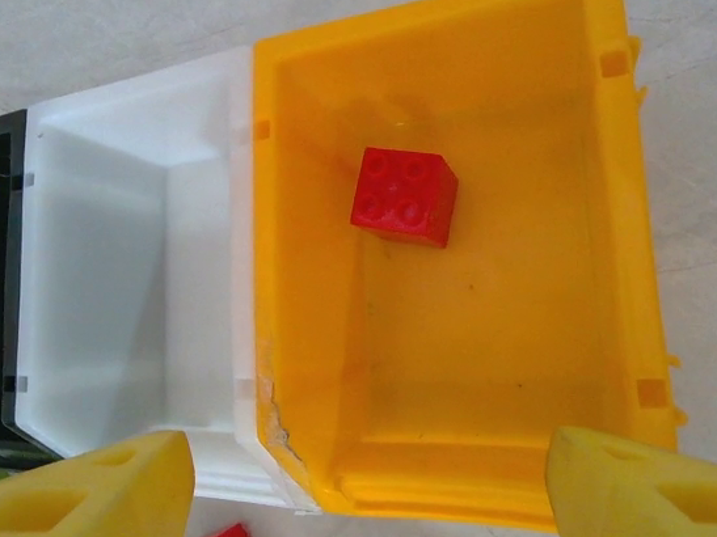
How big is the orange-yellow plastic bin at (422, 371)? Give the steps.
Real size ≈ 17.9 cm
Edges: (420, 1), (481, 520)
Size in the image = √((481 − 420)² + (520 − 1)²) = 523 px
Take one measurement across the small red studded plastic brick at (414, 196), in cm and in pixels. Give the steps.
Real size ≈ 4.3 cm
Edges: (357, 186), (453, 204)
Size in the image = √((453 − 357)² + (204 − 186)²) = 98 px
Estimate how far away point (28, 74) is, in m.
0.357
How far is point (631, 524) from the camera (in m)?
0.066
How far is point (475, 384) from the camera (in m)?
0.220
